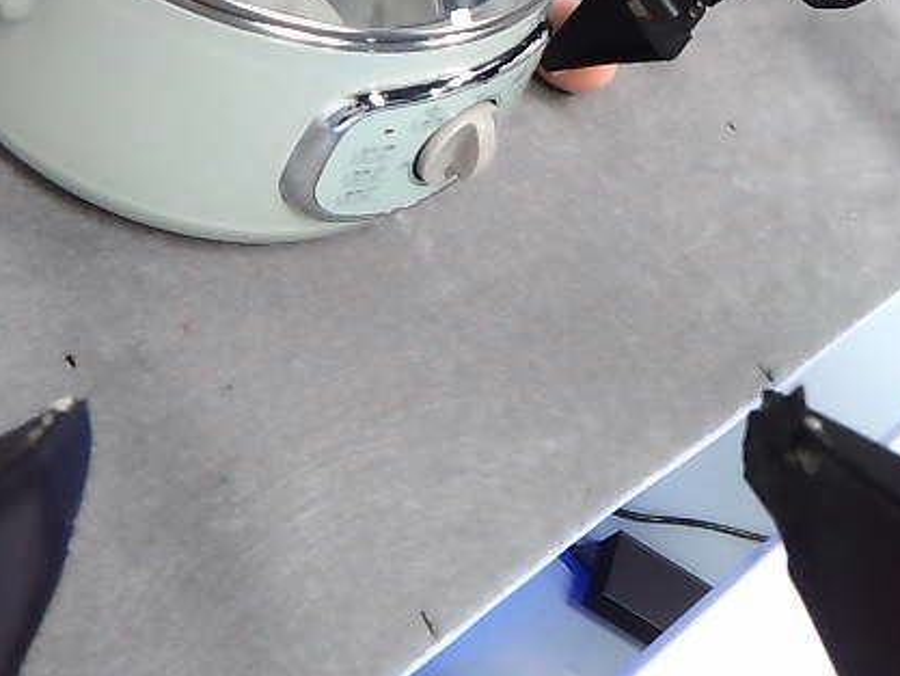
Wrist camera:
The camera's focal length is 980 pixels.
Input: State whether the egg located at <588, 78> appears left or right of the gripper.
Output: Going by the photo, right.
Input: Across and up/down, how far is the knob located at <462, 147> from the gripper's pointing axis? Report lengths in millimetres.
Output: It's 14 mm right and 26 mm down.
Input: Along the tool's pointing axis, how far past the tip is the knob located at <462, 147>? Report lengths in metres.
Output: 0.233 m from the fingertips.
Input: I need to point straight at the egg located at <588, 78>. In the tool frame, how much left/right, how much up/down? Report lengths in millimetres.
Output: The gripper should go 88 mm right and 36 mm down.
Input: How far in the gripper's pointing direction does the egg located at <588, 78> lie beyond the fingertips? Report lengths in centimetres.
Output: 40.6 cm more.
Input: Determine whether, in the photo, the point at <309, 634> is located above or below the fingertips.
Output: The point at <309, 634> appears below the fingertips in the photo.
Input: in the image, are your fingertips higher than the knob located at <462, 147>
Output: No.
